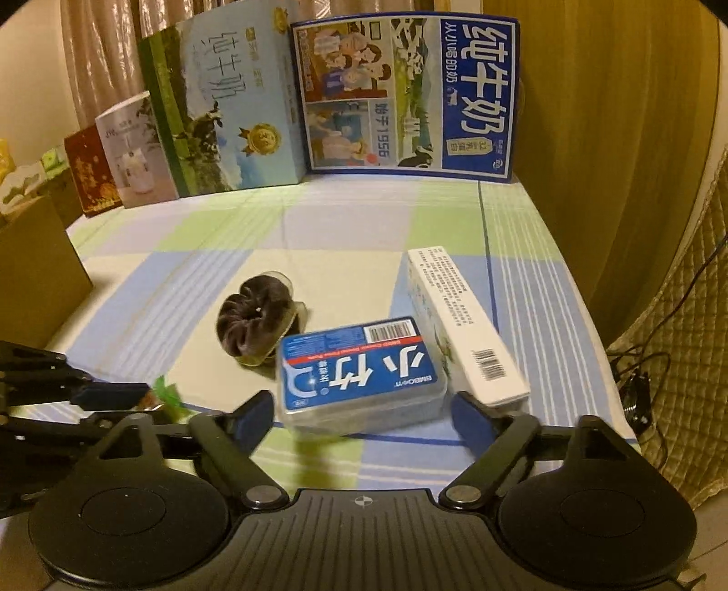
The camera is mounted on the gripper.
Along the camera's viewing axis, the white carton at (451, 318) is 18.1cm out.
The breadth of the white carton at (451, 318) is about 3.5cm.
